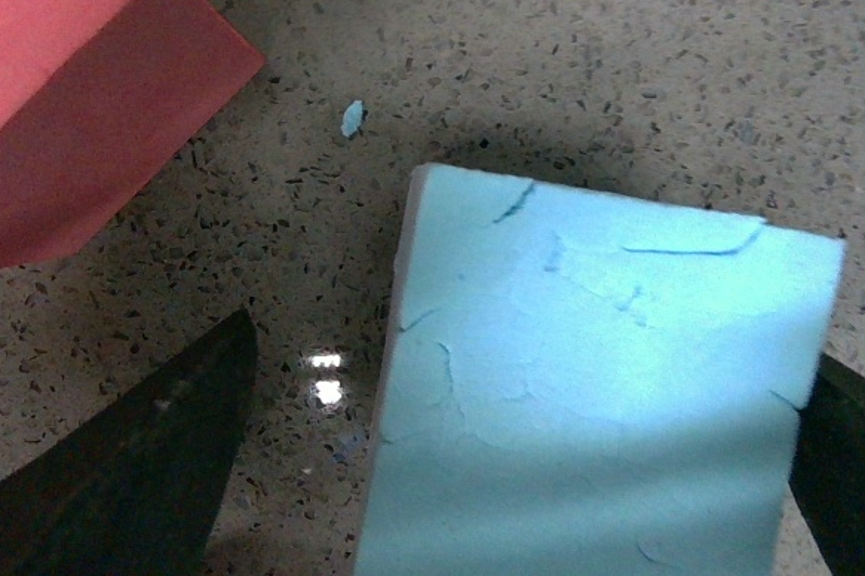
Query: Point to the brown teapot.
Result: I can't find the brown teapot in this picture.
